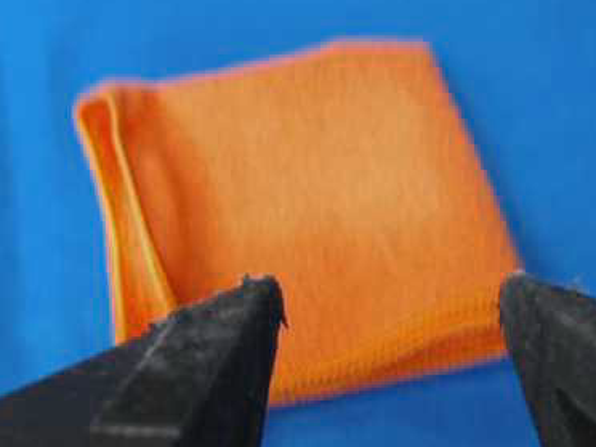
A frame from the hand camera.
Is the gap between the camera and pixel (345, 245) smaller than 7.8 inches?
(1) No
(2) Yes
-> 1
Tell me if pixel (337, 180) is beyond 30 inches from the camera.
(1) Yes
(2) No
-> 2
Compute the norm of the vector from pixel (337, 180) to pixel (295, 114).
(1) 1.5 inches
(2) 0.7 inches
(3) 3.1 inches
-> 1
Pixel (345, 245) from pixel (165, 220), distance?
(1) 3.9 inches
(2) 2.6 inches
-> 2
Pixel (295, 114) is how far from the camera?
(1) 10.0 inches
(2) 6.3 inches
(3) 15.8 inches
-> 3
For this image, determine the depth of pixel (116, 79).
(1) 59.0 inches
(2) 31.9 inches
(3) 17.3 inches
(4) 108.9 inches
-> 3
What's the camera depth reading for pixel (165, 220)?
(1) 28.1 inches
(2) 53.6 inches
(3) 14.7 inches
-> 3
